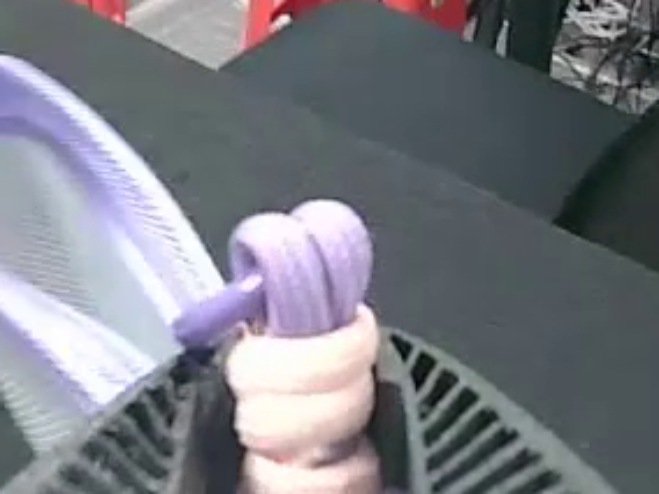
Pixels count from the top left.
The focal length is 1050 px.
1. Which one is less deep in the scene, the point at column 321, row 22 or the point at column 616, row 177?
the point at column 616, row 177
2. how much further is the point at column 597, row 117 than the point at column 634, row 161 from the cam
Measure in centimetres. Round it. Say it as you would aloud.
twenty-nine centimetres
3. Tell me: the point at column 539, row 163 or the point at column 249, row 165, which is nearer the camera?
the point at column 249, row 165
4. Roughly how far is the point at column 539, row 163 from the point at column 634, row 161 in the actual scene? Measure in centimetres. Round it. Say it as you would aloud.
twenty-four centimetres
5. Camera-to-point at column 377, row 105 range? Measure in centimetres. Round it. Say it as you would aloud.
one hundred two centimetres
